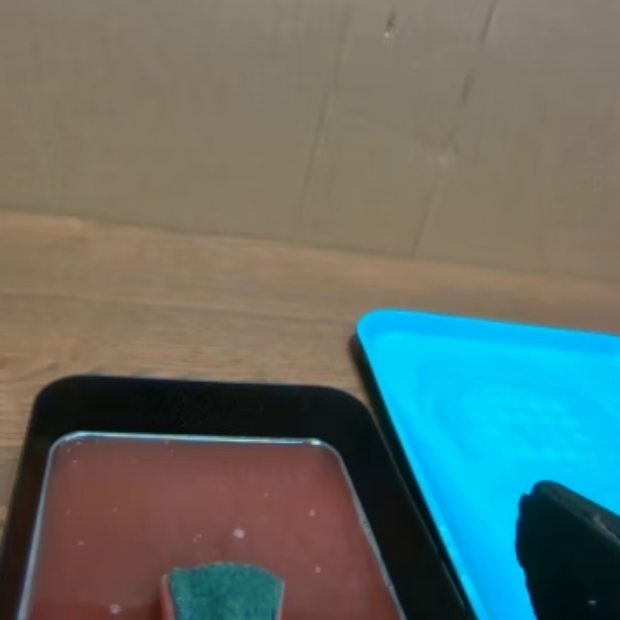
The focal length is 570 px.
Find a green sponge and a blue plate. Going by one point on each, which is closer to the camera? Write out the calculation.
Green sponge: pixel (218, 591), depth ~ 22.9 cm
Blue plate: pixel (526, 403), depth ~ 43.3 cm
Comparison: 22.9 < 43.3
Closer to the camera: green sponge
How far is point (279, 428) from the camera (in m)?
0.343
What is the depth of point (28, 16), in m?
0.505
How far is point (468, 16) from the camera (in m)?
0.546
